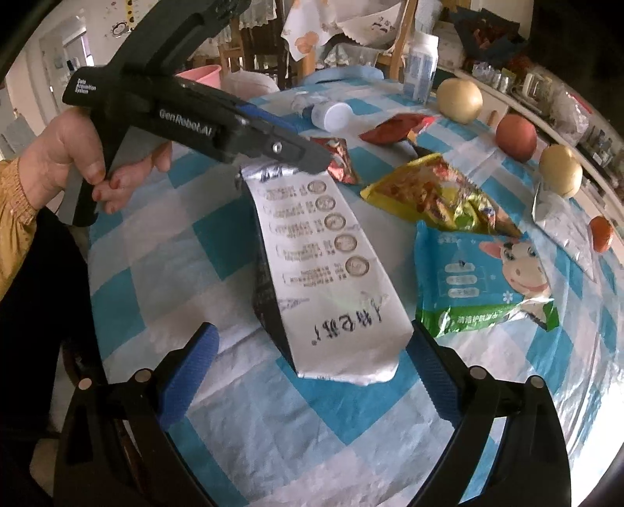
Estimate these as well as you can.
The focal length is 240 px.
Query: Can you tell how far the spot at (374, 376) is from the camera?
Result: Approximately 8.7 cm.
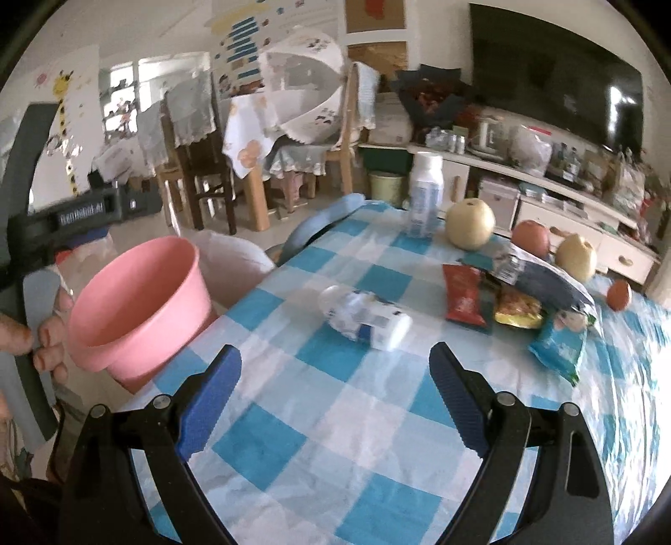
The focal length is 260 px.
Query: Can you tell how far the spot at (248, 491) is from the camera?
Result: Approximately 12.5 cm.
